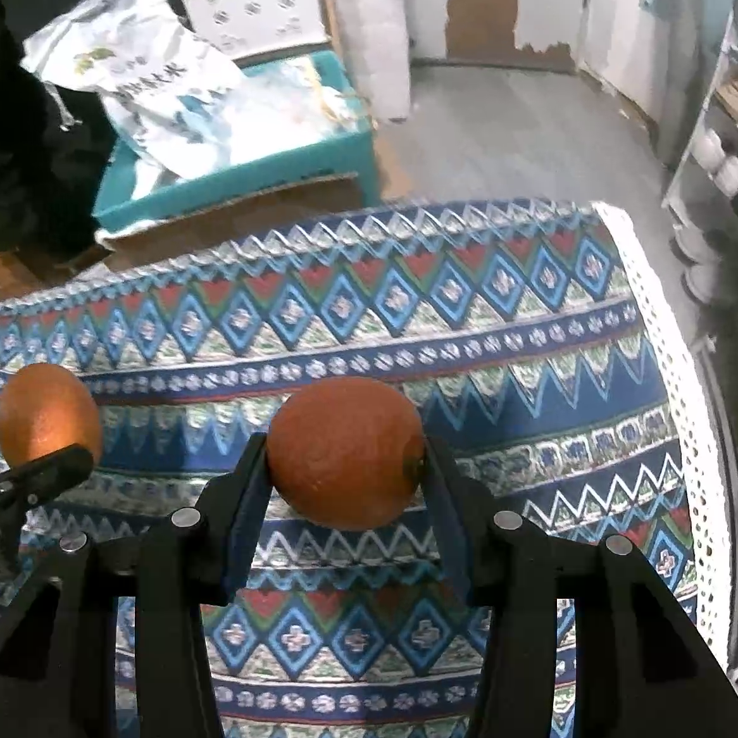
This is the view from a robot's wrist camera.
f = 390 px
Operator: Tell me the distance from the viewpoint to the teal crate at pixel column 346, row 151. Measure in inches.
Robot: Estimated at 15.4 in.
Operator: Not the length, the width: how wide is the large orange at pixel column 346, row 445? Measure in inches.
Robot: Just about 1.8 in.
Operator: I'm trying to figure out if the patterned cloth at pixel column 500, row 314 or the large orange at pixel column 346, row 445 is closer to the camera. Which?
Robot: I'd say the large orange.
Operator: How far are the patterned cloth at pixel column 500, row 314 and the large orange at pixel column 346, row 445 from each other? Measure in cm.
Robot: 17.9 cm or so.
